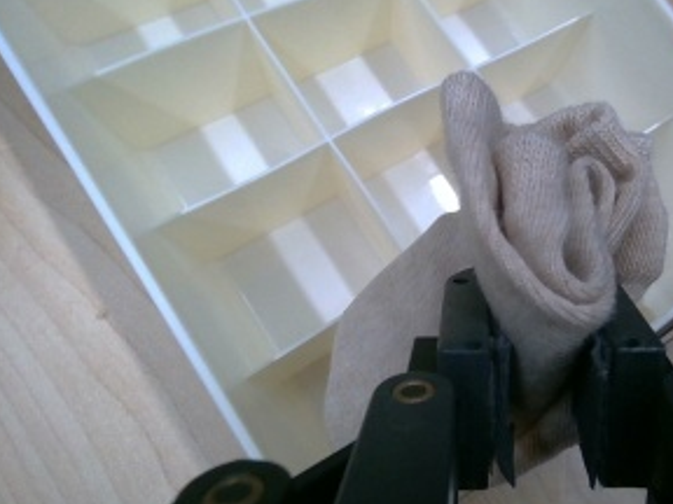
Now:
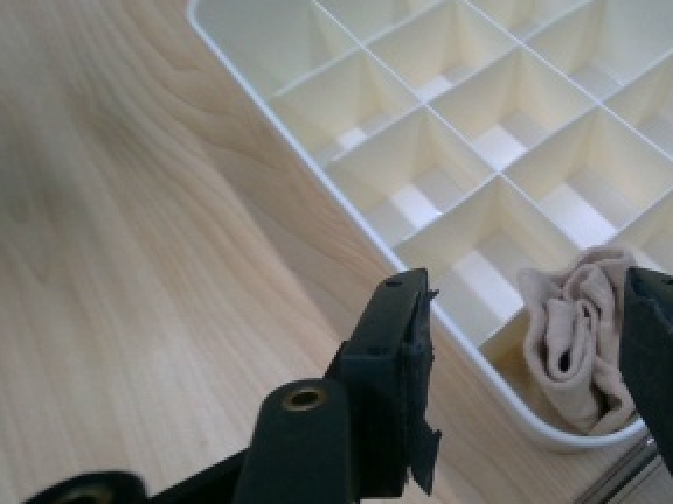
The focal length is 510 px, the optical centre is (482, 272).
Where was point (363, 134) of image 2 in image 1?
[177, 31]
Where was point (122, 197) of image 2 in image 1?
out of view
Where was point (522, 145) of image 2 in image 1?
[385, 93]
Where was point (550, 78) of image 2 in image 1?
[425, 18]
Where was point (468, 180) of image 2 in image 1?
[304, 129]
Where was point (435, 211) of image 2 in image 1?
[261, 157]
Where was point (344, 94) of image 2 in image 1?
out of view
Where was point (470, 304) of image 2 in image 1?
[284, 285]
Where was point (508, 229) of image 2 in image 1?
[345, 200]
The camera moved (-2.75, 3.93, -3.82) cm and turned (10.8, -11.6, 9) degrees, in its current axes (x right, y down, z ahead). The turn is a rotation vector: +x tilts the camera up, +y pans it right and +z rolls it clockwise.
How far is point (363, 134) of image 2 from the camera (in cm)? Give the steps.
Match in image 1: (177, 31)
Lens distortion: small
With the camera's turn undone = (177, 31) rotated by (-10.8, 11.6, -9) degrees = (295, 191)
Parallax in x = 295 - 363 = -68 px
Pixels from centre = 295 - 482 = -187 px
Depth = (focal length * move right - pixels from centre * move ahead) / parallax = (510 * (-2.75) - (-187) * (-3.82)) / (-68) = (-1402.5 - 714.34) / (-68) = -2116.84 / (-68) = 31.1 cm
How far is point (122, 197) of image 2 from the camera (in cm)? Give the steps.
Match in image 1: out of view, so can't triangulate
Depth ~ 29.8 cm
